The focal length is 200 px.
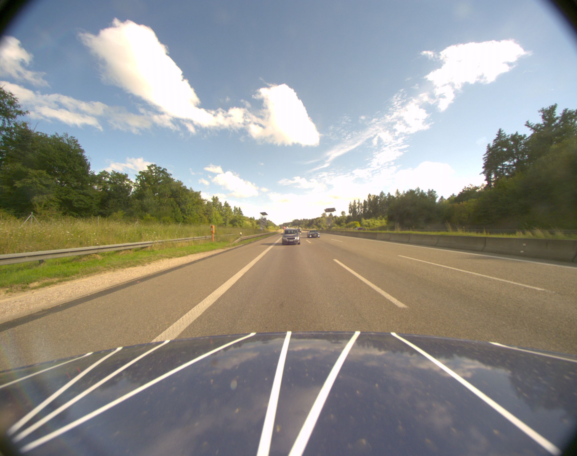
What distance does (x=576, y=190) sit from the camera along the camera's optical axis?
22.6 meters

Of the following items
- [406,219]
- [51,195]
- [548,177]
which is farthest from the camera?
[406,219]

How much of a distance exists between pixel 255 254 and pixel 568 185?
36547 millimetres

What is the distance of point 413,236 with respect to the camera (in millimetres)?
17362

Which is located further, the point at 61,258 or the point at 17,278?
the point at 61,258

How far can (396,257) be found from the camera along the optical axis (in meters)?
10.6

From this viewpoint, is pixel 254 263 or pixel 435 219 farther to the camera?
pixel 435 219

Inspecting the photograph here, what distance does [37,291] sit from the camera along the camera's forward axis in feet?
18.8

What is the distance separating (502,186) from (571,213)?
970 centimetres

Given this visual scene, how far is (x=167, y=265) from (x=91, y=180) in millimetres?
34153

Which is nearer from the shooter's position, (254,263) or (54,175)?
(254,263)

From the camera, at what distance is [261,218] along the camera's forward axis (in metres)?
55.8

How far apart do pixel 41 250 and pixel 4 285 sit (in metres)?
4.93

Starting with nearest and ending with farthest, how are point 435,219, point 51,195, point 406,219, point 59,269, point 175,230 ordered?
point 59,269, point 175,230, point 51,195, point 435,219, point 406,219

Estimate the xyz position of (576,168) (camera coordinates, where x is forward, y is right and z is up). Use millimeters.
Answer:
(23102, 32725, 7004)

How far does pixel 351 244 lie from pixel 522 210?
105 feet

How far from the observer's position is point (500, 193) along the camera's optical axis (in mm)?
33874

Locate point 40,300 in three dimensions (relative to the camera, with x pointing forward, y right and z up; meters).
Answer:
(5.34, -6.58, -1.84)

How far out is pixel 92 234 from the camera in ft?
39.2

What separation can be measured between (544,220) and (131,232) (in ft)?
154

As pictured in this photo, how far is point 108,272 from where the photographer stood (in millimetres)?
8024

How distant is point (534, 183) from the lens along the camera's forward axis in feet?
95.1

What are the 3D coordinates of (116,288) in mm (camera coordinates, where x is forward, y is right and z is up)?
(6284, -5355, -1786)
